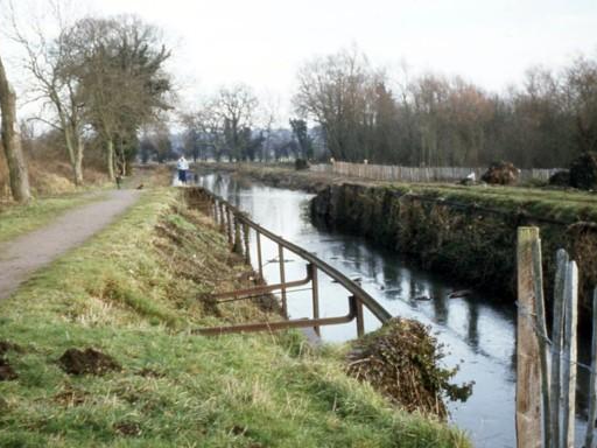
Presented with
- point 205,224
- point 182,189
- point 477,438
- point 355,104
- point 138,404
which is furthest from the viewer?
point 355,104

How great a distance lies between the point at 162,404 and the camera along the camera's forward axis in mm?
4945

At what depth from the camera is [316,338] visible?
961 cm

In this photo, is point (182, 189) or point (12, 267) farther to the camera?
point (182, 189)

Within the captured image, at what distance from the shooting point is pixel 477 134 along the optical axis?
49.2m

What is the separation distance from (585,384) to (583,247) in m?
4.99

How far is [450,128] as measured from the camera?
169 feet

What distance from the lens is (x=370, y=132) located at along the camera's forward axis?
6489 cm

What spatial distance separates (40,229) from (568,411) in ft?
44.1

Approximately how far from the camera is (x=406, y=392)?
6636 millimetres

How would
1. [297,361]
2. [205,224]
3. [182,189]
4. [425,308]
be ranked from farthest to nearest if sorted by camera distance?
[182,189] → [205,224] → [425,308] → [297,361]

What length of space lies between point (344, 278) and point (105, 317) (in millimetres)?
2990

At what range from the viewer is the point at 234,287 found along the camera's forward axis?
14.0 metres

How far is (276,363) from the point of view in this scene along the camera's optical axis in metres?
6.53

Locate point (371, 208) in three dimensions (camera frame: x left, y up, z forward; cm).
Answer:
(-362, 78, 3158)

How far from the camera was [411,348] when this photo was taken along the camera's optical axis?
678 centimetres

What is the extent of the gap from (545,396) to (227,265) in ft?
46.3

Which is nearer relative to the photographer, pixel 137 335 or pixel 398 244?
pixel 137 335

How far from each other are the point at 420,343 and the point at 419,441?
80.6 inches

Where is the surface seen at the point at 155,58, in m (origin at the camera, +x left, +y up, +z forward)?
(11.35, 13.11, 50.62)

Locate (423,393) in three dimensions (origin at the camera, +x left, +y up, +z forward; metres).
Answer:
(-1.34, -1.82, 6.81)

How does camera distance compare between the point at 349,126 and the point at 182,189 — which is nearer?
the point at 182,189

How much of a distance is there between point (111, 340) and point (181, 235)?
1098 cm
